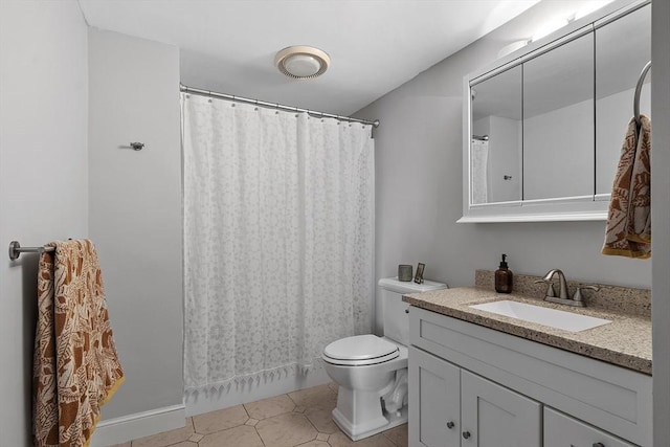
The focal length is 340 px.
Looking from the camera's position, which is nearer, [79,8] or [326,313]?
[79,8]

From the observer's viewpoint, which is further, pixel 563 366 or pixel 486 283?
pixel 486 283

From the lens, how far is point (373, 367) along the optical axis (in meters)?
1.97

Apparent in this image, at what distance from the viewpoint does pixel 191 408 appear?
2.23 metres

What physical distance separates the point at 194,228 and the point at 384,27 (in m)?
1.67

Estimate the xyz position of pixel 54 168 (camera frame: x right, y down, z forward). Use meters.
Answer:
(-1.07, -0.21, 1.31)

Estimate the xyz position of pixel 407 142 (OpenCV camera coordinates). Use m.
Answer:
(0.56, -0.62, 2.62)

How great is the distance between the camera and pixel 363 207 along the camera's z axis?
2.90 meters

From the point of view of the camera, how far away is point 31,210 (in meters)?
1.09

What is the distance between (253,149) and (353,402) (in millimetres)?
1752

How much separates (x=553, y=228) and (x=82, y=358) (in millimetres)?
1978

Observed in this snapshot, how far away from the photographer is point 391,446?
1926mm

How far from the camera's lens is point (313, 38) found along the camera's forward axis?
206 centimetres

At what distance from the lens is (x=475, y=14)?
5.93 ft

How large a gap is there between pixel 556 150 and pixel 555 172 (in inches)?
4.2

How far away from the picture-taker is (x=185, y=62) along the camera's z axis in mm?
2311

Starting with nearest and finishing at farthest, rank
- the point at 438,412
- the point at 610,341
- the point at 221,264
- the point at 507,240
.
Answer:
the point at 610,341
the point at 438,412
the point at 507,240
the point at 221,264

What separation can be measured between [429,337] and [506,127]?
1189 millimetres

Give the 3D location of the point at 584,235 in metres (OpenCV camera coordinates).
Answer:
(1.13, 0.05, 1.56)

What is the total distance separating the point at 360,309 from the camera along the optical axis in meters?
2.87

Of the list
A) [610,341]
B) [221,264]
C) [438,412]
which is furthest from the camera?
[221,264]

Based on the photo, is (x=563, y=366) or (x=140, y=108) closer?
(x=563, y=366)

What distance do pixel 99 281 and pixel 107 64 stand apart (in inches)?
50.3
